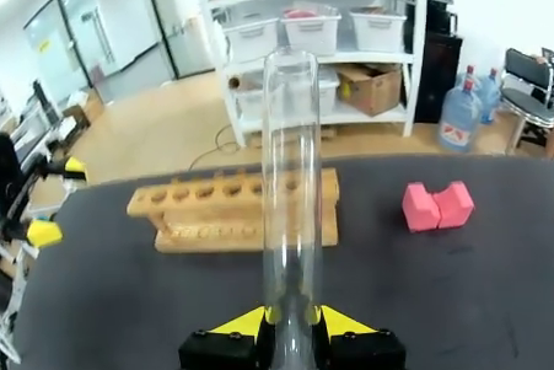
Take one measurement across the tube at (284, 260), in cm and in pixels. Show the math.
Physical size ~ 2.2 cm
Endpoints: (264, 260), (321, 260)
Size in pixels = 321 - 264 = 57 px
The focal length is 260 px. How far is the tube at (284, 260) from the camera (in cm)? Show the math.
Depth = focal length * physical size / size in pixels = 260 * 2.2 / 57 = 10.0 cm
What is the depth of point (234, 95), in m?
1.415
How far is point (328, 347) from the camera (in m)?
0.079
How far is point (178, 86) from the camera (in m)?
2.728
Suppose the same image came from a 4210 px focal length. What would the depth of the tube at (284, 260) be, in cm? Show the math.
Depth = focal length * physical size / size in pixels = 4210 * 2.2 / 57 = 162.5 cm
